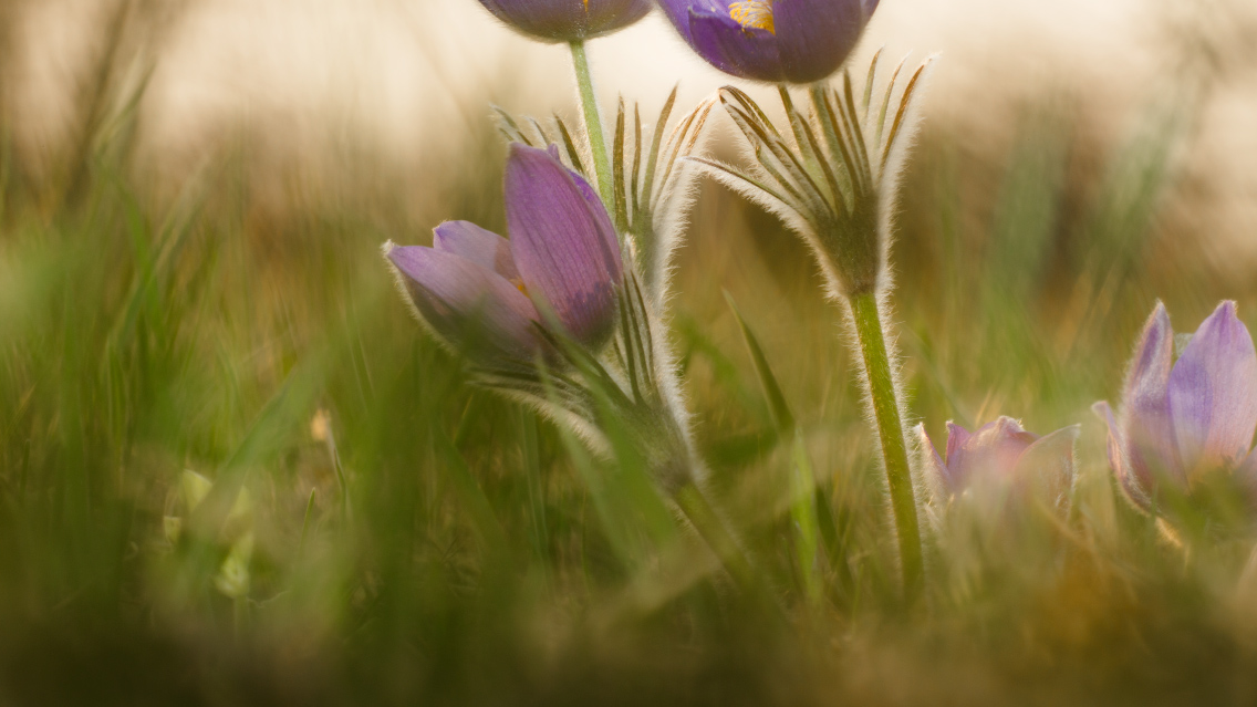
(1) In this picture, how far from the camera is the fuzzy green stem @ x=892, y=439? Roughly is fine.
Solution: 11 inches
